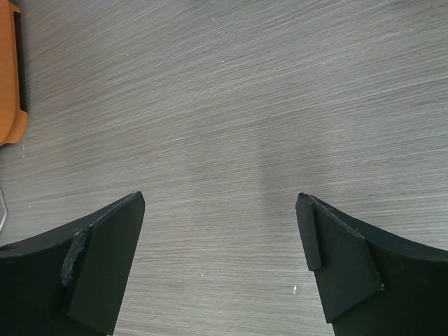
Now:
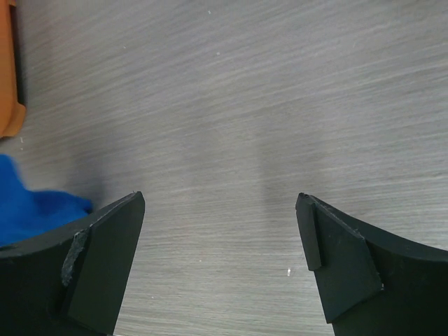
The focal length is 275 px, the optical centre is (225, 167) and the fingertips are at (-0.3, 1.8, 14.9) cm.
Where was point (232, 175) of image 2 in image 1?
[236, 187]
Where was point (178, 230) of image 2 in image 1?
[180, 243]
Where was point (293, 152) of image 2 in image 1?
[299, 164]
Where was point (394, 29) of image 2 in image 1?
[406, 38]
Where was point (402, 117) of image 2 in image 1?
[415, 129]
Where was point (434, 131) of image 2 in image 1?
out of view
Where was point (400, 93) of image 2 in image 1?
[412, 104]
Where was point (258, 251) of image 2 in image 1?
[263, 267]
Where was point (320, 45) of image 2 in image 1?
[327, 54]
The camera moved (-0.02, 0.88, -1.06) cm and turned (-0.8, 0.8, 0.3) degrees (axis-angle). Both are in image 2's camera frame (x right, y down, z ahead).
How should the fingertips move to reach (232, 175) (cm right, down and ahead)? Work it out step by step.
In image 1: (236, 187)
Lens distortion: small
Without the rotation = (236, 187) rotated by (0.8, -0.8, -0.3) degrees = (232, 183)
Parallax in y = 183 − 175 = 8 px, too small to triangulate
Depth by eye ≈ 33.3 cm
Right of the camera = (x − centre x) × depth ÷ focal length = (232 − 225) × 33.3 ÷ 275 = 0.8 cm
Down from the camera = (y − centre y) × depth ÷ focal length = (175 − 167) × 33.3 ÷ 275 = 1.0 cm
Offset = (right, down, depth) − fingertips = (0.8, 1.0, 33.3) − (-0.3, 1.8, 14.9) = (1.1, -0.8, 18.4) cm
Between the fingers? no
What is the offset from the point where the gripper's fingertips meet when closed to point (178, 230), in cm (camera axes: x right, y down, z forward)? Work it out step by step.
In image 1: (180, 243)
Lens distortion: small
Without the rotation = (180, 243) rotated by (0.8, -0.8, -0.3) degrees = (177, 239)
Parallax in y = 239 − 230 = 9 px, too small to triangulate
Depth by eye ≈ 35.9 cm
Right of the camera = (x − centre x) × depth ÷ focal length = (178 − 225) × 35.9 ÷ 275 = -6.1 cm
Down from the camera = (y − centre y) × depth ÷ focal length = (230 − 167) × 35.9 ÷ 275 = 8.2 cm
Offset = (right, down, depth) − fingertips = (-6.1, 8.2, 35.9) − (-0.3, 1.8, 14.9) = (-5.8, 6.4, 21.0) cm
Between the fingers? no
